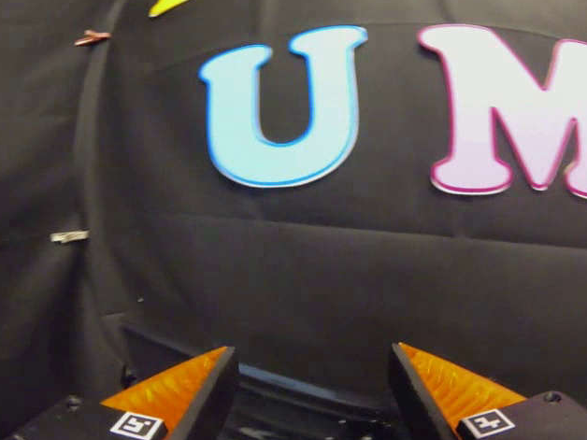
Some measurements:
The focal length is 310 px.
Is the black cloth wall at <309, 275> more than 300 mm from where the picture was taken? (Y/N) Y
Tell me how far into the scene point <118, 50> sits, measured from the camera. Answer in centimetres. approx. 70.0 cm
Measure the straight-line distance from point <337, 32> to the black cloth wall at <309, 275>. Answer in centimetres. approx. 49.7 cm
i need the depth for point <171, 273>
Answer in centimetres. approx. 67.9 cm
